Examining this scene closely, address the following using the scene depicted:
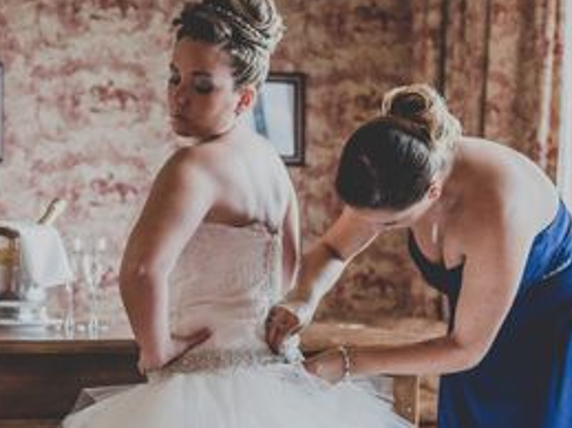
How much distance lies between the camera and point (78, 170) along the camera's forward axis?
6871mm

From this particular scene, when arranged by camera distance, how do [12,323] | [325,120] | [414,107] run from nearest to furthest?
[414,107] → [12,323] → [325,120]

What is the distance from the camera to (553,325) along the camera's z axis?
242cm

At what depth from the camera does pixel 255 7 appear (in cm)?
218

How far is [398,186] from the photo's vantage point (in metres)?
2.10

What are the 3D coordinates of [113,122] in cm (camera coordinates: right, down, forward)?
(-90, -48, 693)

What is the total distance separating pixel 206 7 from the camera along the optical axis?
2167mm

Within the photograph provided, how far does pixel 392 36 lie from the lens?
743 cm

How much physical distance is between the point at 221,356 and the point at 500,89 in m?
4.37

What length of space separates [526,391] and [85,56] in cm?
486

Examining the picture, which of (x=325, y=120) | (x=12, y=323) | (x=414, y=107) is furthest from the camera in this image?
(x=325, y=120)

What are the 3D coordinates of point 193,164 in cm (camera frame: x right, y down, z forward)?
(-15, -8, 215)

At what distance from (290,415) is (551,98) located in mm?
4169

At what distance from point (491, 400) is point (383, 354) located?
30 centimetres

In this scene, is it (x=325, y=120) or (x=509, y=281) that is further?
(x=325, y=120)

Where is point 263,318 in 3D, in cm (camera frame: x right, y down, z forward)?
(-4, 18, 230)

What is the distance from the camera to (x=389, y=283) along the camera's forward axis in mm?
7472

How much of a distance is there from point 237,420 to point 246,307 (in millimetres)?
223

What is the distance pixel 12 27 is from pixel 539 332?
490 centimetres

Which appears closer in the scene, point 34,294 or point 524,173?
point 524,173

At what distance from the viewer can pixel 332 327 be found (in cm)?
338

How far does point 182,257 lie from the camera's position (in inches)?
88.6
